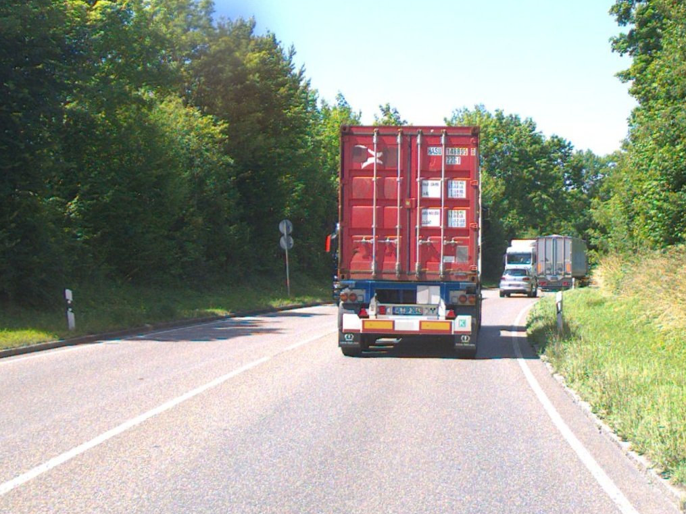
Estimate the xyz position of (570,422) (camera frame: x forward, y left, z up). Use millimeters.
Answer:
(10093, -2128, -1479)

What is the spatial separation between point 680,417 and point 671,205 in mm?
19626

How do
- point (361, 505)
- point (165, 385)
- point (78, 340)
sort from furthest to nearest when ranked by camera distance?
1. point (78, 340)
2. point (165, 385)
3. point (361, 505)

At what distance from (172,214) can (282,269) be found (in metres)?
14.7

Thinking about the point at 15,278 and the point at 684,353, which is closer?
the point at 684,353

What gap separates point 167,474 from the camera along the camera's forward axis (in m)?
7.69

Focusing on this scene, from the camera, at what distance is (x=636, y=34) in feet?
148

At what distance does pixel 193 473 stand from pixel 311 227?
53716 mm

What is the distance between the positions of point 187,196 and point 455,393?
33333 mm

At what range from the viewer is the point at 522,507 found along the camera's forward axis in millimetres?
6629

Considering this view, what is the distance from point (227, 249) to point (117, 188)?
36.3 feet

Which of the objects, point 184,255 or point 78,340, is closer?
point 78,340

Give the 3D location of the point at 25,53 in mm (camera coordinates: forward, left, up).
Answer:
(28170, 7963, 4884)

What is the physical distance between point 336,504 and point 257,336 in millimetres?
14556

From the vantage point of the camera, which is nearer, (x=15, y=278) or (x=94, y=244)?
(x=15, y=278)

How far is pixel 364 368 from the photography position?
49.7 feet

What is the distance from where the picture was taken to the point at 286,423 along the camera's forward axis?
10.1m

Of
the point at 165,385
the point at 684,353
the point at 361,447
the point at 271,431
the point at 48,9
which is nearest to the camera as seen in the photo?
the point at 361,447

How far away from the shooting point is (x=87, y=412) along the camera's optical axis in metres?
10.9

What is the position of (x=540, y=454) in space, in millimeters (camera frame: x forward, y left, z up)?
(8322, -1520, -1460)

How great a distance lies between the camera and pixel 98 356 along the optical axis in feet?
55.8

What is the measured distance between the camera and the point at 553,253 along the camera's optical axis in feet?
254

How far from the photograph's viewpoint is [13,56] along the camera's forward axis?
92.9 feet
